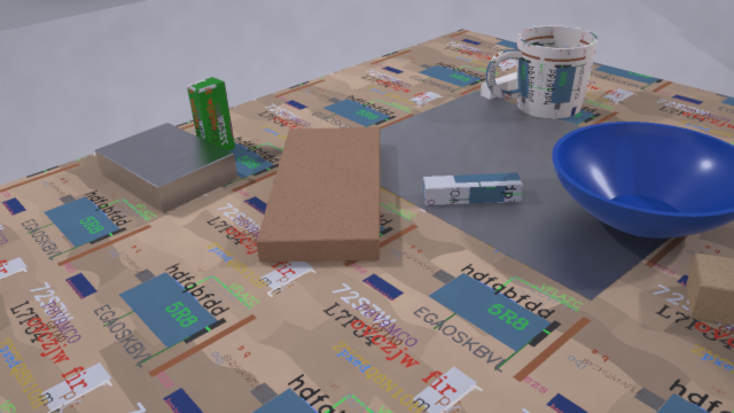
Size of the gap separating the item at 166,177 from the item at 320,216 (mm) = 44
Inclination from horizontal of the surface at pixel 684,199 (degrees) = 36
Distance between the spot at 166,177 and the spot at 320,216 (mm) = 153
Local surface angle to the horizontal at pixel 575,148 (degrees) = 61
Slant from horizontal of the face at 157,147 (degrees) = 0
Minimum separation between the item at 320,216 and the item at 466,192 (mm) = 39
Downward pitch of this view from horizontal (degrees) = 32
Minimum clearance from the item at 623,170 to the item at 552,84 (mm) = 121
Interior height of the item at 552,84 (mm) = 76
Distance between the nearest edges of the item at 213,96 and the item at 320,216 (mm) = 59
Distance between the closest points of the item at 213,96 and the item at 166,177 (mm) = 8
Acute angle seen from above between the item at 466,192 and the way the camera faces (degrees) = 90
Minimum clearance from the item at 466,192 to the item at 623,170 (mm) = 34
